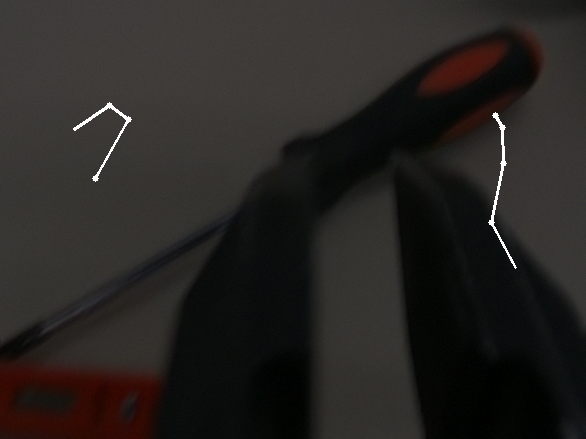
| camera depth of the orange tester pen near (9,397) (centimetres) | 16.5 |
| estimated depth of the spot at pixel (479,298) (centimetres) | 6.0 |
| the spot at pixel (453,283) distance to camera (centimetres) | 6.2 |
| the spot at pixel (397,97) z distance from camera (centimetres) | 18.9 |
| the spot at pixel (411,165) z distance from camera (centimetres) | 8.5 |
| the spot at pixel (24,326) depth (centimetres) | 18.6 |
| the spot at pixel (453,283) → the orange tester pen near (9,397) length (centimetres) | 14.6 |
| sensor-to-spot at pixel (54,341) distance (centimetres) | 18.2 |
